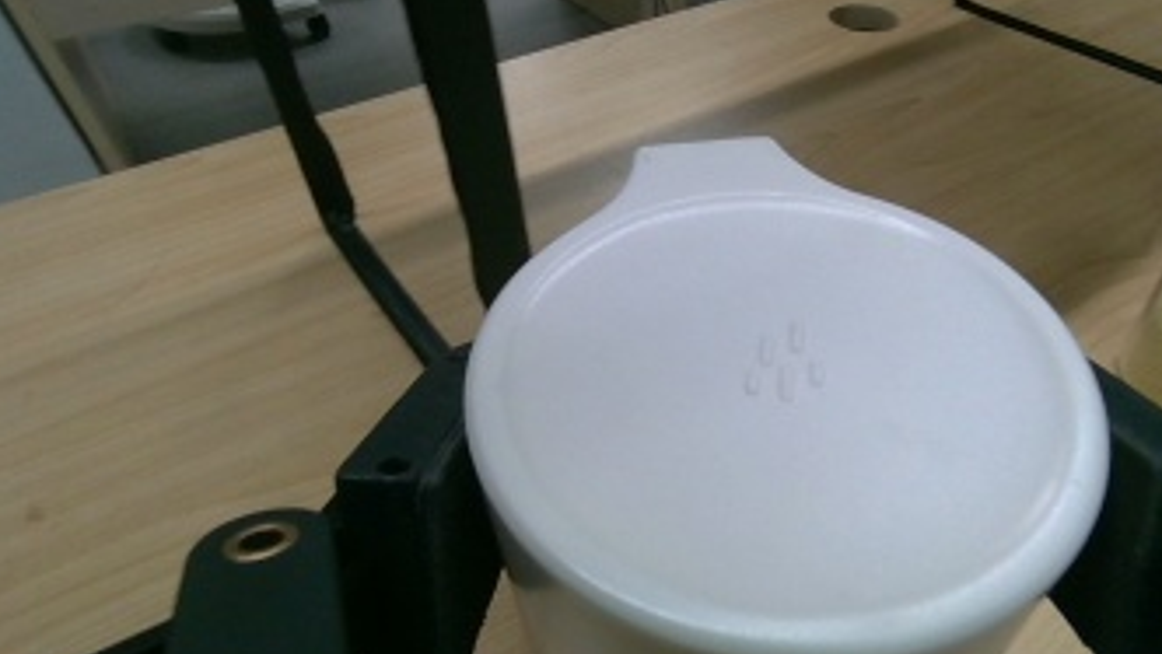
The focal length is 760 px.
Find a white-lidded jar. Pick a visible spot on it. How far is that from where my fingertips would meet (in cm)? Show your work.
Where the fingertips would meet: at (737, 391), depth: about 11.4 cm
White-lidded jar: at (789, 417), depth: about 7.9 cm
Forward = object depth - fingertip depth = 7.9 - 11.4 = -3.5 cm
Right of the fingertips: about 0.2 cm
Down from the fingertips: about 0.1 cm
Straight-line distance = sqrt(forward^2 + right^2 + down^2) = sqrt((-3.5)^2 + 0.2^2 + 0.1^2) = 3.5 cm
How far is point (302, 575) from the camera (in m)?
0.065
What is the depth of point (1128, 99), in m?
0.558
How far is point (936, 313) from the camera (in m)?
0.089
